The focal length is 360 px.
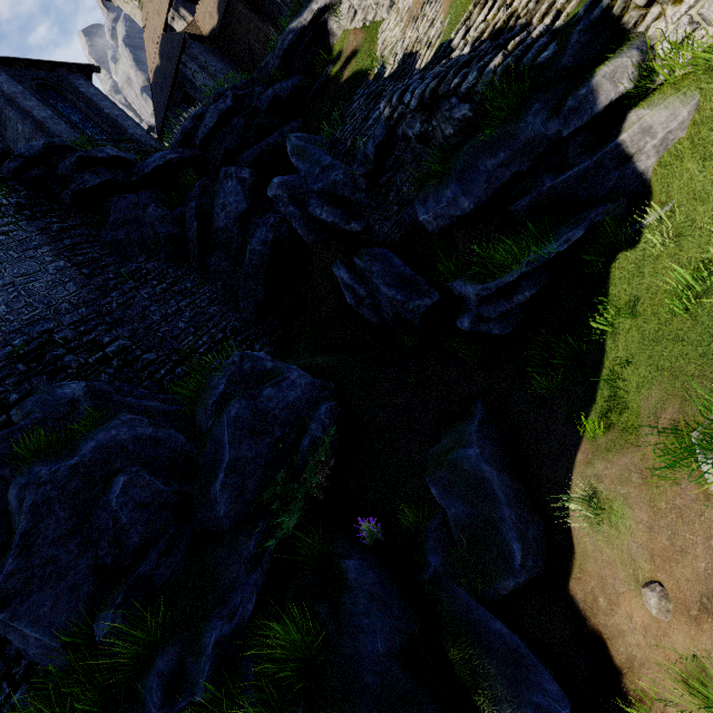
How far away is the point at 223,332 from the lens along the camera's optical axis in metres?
14.5

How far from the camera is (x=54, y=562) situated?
6520 millimetres

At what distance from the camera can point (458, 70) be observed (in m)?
7.16

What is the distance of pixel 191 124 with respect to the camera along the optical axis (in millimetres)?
16859

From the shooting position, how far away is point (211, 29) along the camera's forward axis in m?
24.4

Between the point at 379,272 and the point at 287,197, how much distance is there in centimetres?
478

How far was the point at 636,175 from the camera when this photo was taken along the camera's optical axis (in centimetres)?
556

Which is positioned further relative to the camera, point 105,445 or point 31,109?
point 31,109

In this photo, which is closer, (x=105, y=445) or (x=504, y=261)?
(x=504, y=261)

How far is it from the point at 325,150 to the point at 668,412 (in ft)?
43.7

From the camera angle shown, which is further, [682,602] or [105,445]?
[105,445]

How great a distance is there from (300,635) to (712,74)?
8.89 m

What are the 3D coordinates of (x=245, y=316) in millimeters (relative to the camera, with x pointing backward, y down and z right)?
(-15680, -1739, -4875)

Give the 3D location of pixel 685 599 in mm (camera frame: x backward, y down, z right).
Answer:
(-3592, 2453, 3317)

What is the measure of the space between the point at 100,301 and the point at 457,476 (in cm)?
1370

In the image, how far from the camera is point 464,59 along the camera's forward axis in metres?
7.26

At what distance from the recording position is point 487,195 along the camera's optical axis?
7.16m

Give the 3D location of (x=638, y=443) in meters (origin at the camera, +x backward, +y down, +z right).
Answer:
(-4.52, 1.11, 3.58)

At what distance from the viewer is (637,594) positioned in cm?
423

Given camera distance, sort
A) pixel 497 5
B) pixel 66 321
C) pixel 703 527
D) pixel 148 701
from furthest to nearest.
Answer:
pixel 66 321 → pixel 497 5 → pixel 148 701 → pixel 703 527

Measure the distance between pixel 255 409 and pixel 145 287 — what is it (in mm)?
9230

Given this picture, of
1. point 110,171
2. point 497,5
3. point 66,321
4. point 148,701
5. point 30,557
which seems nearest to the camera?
point 148,701

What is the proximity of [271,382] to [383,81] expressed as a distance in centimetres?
1059
